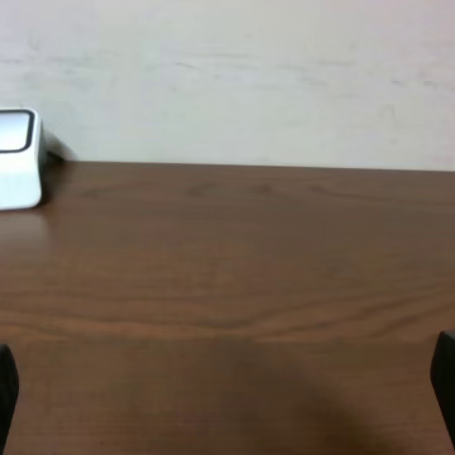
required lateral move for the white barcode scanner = Left.
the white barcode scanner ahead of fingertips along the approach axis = 36.7 centimetres.
